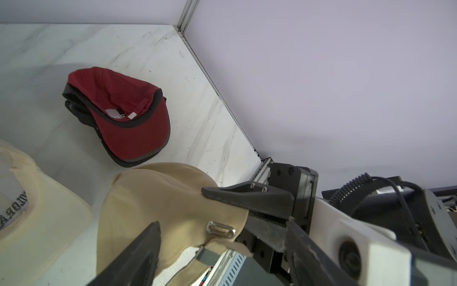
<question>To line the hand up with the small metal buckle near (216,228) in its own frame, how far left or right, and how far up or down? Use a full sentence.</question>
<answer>The alignment correction needed for the small metal buckle near (216,228) in the gripper's frame is 0.7 cm to the left and 3.5 cm down.</answer>
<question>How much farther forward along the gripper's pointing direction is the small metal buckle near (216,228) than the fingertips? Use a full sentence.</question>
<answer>In the gripper's forward direction, the gap from the tips to the small metal buckle near (216,228) measures 2.7 cm.</answer>
